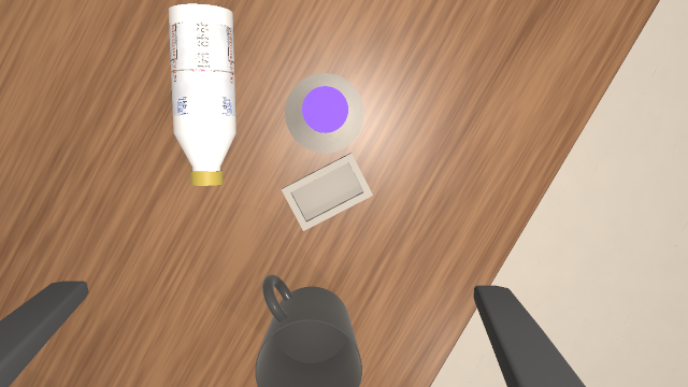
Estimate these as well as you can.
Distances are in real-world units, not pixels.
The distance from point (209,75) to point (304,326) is 27cm.
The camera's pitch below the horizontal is 83 degrees.
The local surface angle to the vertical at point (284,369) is 3 degrees.
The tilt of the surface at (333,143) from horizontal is 65 degrees.
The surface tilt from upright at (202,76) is 79 degrees.
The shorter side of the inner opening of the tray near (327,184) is 3cm.
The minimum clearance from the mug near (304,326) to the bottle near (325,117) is 12cm.
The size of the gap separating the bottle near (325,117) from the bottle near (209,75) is 5cm.
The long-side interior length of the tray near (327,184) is 7cm.
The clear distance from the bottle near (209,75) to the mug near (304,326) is 10cm.
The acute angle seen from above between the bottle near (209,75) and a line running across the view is 90 degrees.
